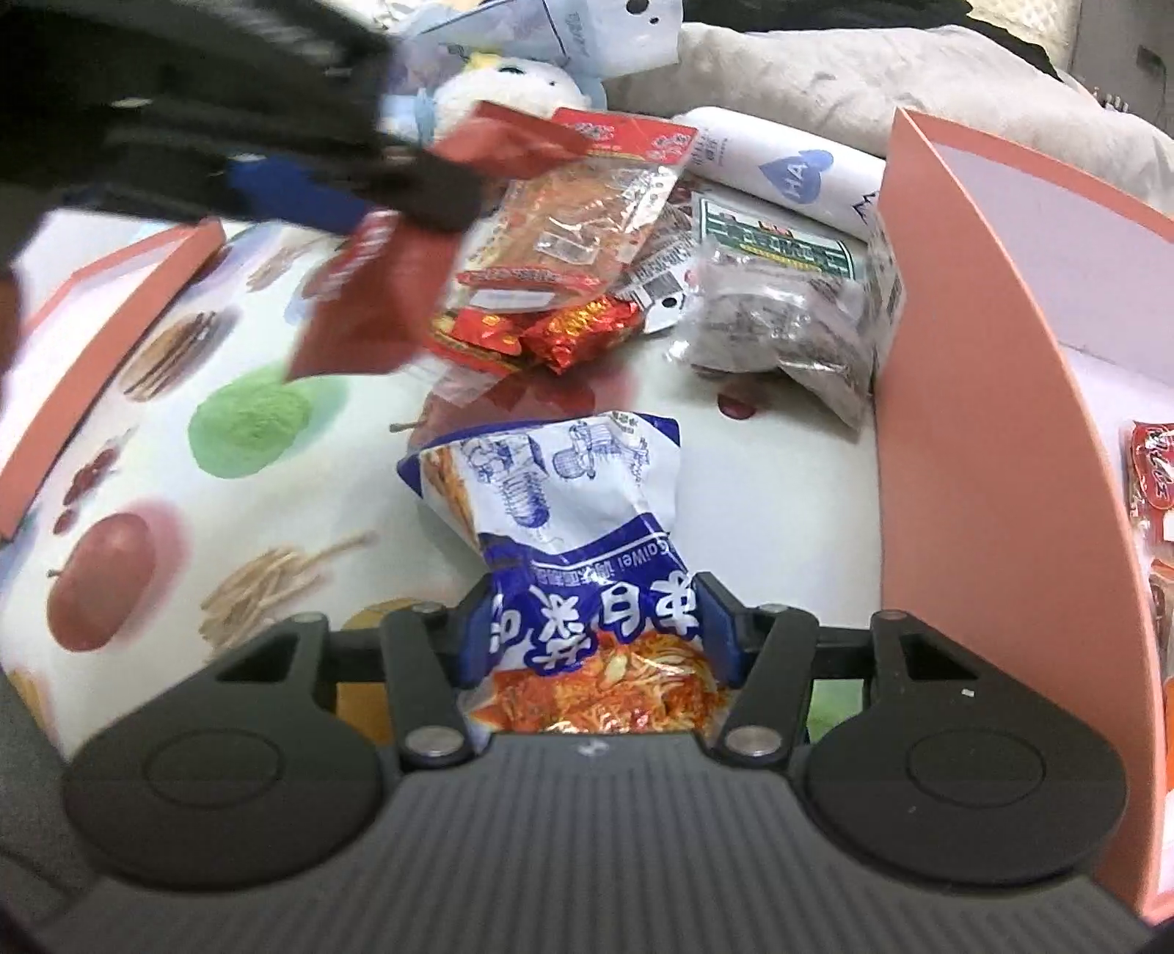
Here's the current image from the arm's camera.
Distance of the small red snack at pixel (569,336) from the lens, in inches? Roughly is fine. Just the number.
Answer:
9
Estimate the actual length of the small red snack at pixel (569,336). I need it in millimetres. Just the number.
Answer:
56
